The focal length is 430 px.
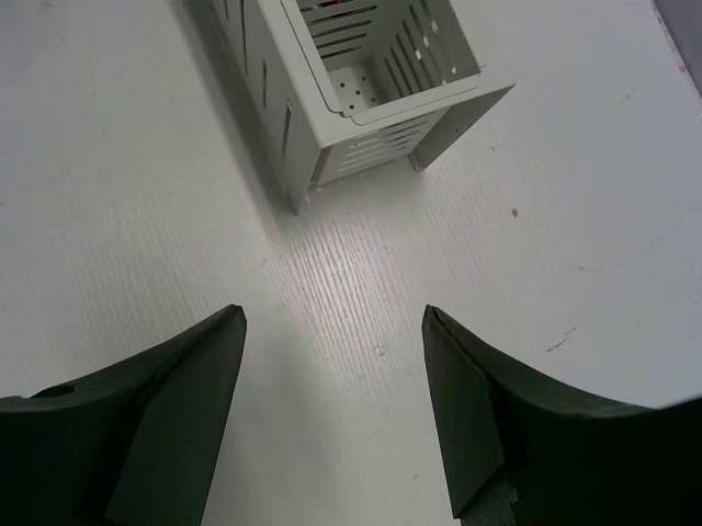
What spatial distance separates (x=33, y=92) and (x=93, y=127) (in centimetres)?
4.5

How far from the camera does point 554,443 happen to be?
5.6cm

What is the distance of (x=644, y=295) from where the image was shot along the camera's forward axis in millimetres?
362

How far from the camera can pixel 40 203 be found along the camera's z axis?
0.924 feet

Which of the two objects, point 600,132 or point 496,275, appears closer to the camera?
point 496,275

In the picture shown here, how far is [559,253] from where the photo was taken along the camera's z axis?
0.351 m

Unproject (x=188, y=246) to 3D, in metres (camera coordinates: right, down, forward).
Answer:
(-0.113, -0.016, 0.296)

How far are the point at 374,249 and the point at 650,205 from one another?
255 mm

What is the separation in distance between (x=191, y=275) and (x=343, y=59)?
18.3 centimetres

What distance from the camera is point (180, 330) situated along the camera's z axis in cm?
28.9

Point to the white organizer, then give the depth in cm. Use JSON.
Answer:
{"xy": [372, 87], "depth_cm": 30.8}

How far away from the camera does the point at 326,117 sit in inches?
7.48

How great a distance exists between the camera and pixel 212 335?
11.7 cm

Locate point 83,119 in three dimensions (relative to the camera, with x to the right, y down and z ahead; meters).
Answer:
(-0.184, -0.103, 0.293)

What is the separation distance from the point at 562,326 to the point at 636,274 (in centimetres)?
8.7

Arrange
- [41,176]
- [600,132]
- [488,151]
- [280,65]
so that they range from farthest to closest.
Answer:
1. [600,132]
2. [488,151]
3. [41,176]
4. [280,65]

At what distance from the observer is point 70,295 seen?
10.98 inches
